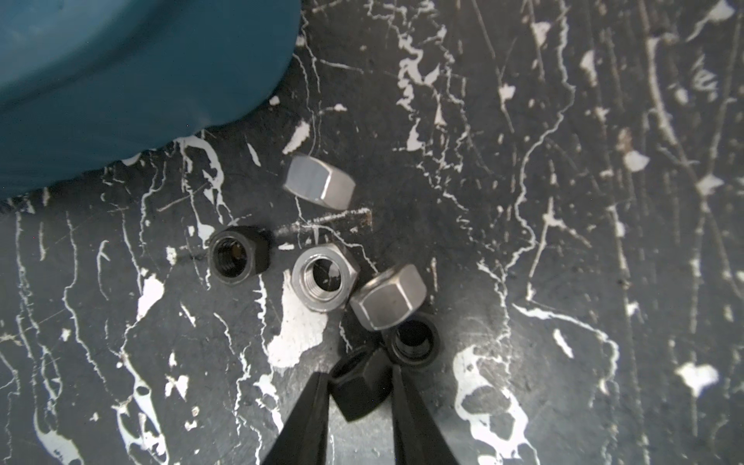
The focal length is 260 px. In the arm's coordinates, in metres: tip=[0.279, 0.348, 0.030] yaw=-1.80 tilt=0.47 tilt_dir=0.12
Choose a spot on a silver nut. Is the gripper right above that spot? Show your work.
Silver nut: pixel (386, 301)
Going straight down, the gripper lands at: (362, 384)
Error right in the picture ~ 0.009 m
Error up in the picture ~ 0.031 m
Picture right, in the arm's axes = (cos(yaw), sin(yaw)) = (cos(-1.80), sin(-1.80)) = (-0.227, -0.974)
Picture up, in the arm's axes = (-sin(yaw), cos(yaw)) = (0.974, -0.227)
Move = error right * picture right + error up * picture up = 0.009 * (-0.227, -0.974) + 0.031 * (0.974, -0.227) = (0.028, -0.016) m
Goal = tip + move = (0.279, 0.348) + (0.028, -0.016) = (0.307, 0.332) m
Distance to move = sqrt(0.028**2 + (-0.016)**2) = 0.032 m
Lined up (within 0.02 m)? 0.032 >= 0.02, so no
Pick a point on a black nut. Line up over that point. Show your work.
Black nut: pixel (362, 372)
Going straight down, the gripper lands at: (362, 384)
Error right in the picture ~ 0.002 m
Error up in the picture ~ 0.009 m
Picture right, in the arm's axes = (cos(yaw), sin(yaw)) = (cos(-1.80), sin(-1.80)) = (-0.227, -0.974)
Picture up, in the arm's axes = (-sin(yaw), cos(yaw)) = (0.974, -0.227)
Move = error right * picture right + error up * picture up = 0.002 * (-0.227, -0.974) + 0.009 * (0.974, -0.227) = (0.008, -0.004) m
Goal = tip + move = (0.279, 0.348) + (0.008, -0.004) = (0.287, 0.344) m
Distance to move = sqrt(0.008**2 + (-0.004)**2) = 0.009 m
Lined up already (within 0.02 m)? 0.009 < 0.02, so yes
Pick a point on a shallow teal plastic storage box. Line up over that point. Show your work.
Shallow teal plastic storage box: pixel (120, 74)
Going straight down, the gripper lands at: (362, 384)
Error right in the picture ~ -0.048 m
Error up in the picture ~ 0.085 m
Picture right, in the arm's axes = (cos(yaw), sin(yaw)) = (cos(-1.80), sin(-1.80)) = (-0.227, -0.974)
Picture up, in the arm's axes = (-sin(yaw), cos(yaw)) = (0.974, -0.227)
Move = error right * picture right + error up * picture up = -0.048 * (-0.227, -0.974) + 0.085 * (0.974, -0.227) = (0.094, 0.027) m
Goal = tip + move = (0.279, 0.348) + (0.094, 0.027) = (0.373, 0.375) m
Distance to move = sqrt(0.094**2 + 0.027**2) = 0.098 m
Lined up already (within 0.02 m)? 0.098 >= 0.02, so no
